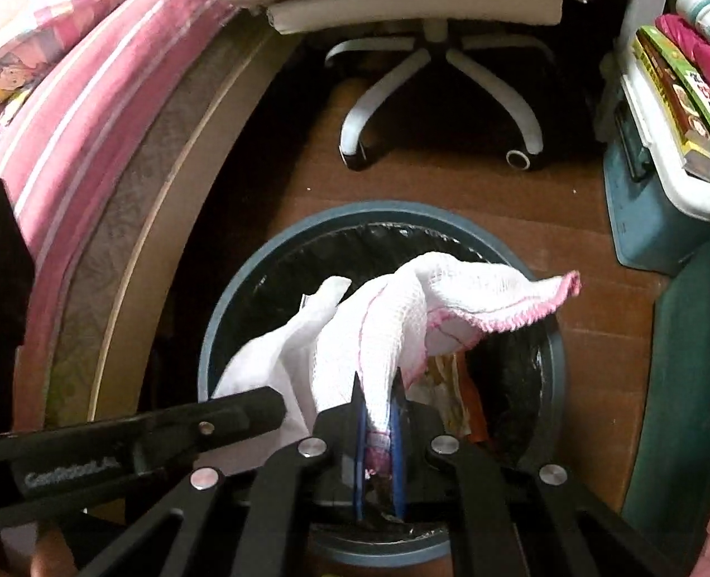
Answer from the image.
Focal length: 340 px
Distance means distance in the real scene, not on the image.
Pixel (415,570) lies at a distance from pixel (420,446) of about 51.8 cm.
From the camera's viewpoint, the closer of pixel (377,100) and pixel (420,446) is pixel (420,446).
Of pixel (415,570) and pixel (262,343), the shallower in depth is pixel (262,343).
From the viewpoint of this photo, pixel (655,196) is 32.1 cm away.
Taking depth into account, pixel (335,500) and pixel (377,100) are 64.6 cm apart.
Along the camera's viewing axis, pixel (335,500) is 6.5 cm out.
The range from the camera to pixel (389,361) is 11.1 cm.
The Euclidean distance from pixel (389,361) to pixel (655,196) measures 47.0 cm.
